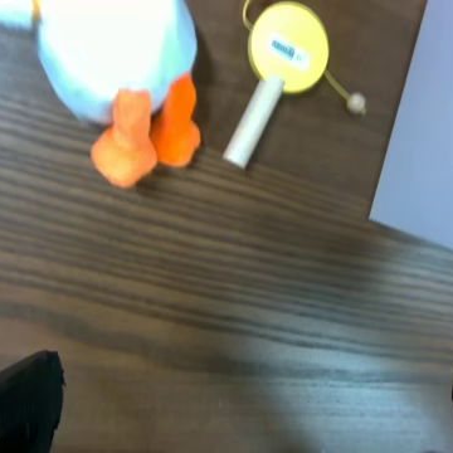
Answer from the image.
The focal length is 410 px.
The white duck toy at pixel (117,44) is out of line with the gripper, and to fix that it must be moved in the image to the right.
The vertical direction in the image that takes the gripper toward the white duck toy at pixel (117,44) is up.
